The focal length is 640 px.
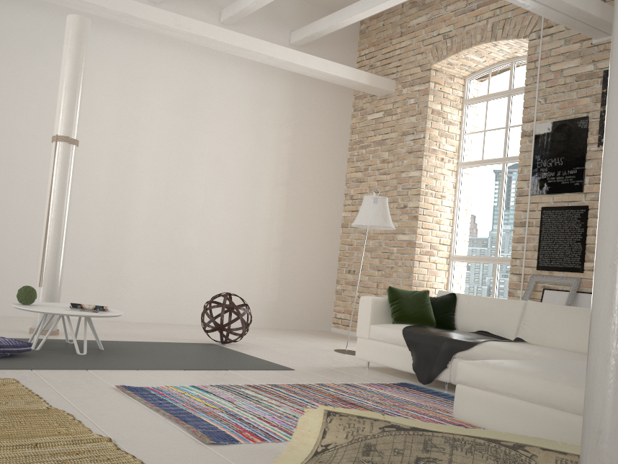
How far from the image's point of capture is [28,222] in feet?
23.5

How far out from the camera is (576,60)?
7.15 m

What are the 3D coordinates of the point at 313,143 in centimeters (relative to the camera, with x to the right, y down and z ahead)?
(6, -131, 960)

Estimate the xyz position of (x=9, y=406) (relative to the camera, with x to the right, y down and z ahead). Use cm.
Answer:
(-152, 89, 310)

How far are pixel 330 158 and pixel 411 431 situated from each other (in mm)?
7127

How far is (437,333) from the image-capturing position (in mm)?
5501

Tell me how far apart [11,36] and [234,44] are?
2.59m

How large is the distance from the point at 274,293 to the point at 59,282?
379cm

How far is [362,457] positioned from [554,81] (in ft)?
18.6

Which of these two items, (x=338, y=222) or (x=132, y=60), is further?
(x=338, y=222)

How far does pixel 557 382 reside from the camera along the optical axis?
11.1ft

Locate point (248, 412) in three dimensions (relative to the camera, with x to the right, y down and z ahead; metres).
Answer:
(-0.35, 1.04, 3.67)

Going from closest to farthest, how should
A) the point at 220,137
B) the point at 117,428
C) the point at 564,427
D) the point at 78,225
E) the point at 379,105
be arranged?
the point at 117,428
the point at 564,427
the point at 78,225
the point at 220,137
the point at 379,105

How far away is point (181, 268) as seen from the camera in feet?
27.3

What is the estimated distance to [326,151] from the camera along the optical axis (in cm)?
974

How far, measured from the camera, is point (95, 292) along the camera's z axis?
763cm

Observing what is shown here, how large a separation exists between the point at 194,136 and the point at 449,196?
3.55m

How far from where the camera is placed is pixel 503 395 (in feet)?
11.9

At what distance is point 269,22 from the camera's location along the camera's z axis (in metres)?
9.12

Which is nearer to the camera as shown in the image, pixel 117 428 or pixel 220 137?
pixel 117 428

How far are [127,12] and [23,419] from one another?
526 cm

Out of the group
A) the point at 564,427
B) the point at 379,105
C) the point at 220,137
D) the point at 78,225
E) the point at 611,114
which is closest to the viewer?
the point at 611,114

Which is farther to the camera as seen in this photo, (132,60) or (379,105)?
(379,105)
